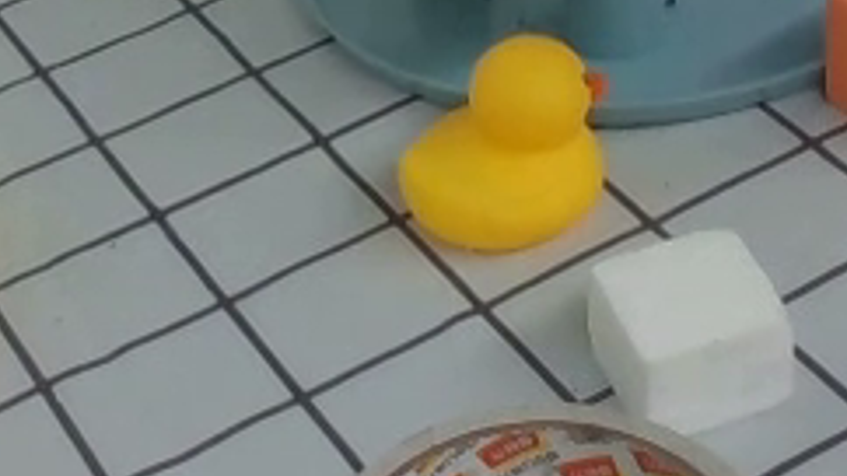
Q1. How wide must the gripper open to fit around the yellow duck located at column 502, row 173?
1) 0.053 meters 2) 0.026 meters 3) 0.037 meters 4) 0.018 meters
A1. 1)

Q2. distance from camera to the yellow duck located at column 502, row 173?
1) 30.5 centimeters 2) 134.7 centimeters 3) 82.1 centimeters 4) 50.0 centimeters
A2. 4)

